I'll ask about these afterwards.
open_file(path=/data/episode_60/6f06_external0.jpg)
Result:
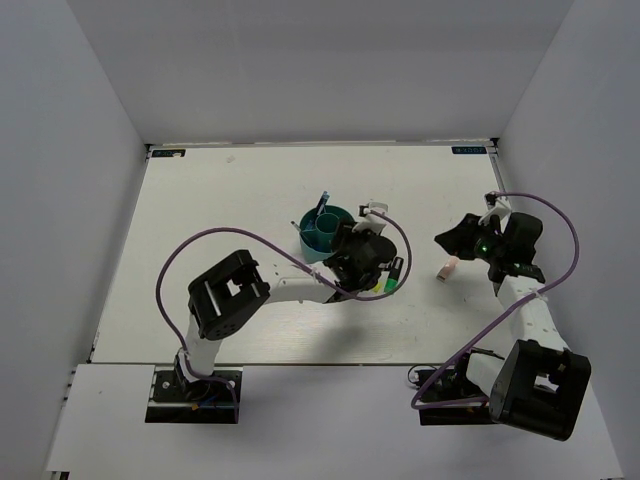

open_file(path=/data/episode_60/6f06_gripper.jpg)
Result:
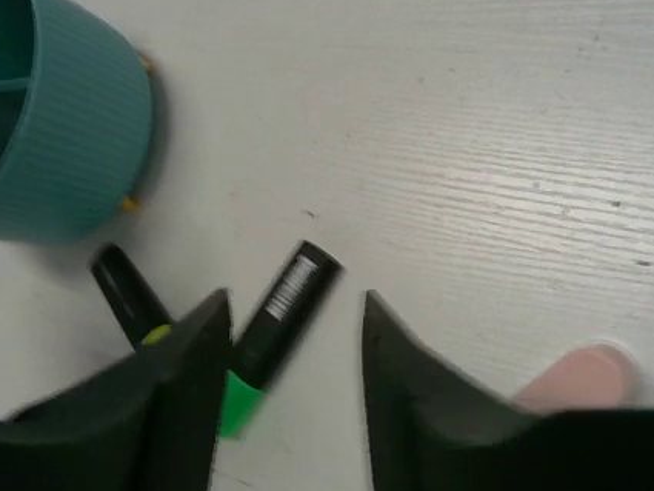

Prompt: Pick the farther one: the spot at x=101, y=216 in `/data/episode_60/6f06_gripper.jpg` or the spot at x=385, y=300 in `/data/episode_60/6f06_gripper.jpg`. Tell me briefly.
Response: The spot at x=101, y=216 in `/data/episode_60/6f06_gripper.jpg` is farther.

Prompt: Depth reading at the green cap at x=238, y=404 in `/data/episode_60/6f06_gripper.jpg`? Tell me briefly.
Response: About 11.6 inches from the camera.

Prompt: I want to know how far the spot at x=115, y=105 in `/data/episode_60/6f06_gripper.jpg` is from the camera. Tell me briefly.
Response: It's about 12.3 inches away.

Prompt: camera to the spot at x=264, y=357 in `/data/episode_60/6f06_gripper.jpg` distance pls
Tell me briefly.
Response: It's 11.4 inches away.

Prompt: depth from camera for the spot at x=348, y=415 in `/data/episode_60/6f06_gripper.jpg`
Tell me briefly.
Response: About 11.0 inches.

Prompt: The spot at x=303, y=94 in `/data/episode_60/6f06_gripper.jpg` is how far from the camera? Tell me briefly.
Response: The depth is 12.5 inches.

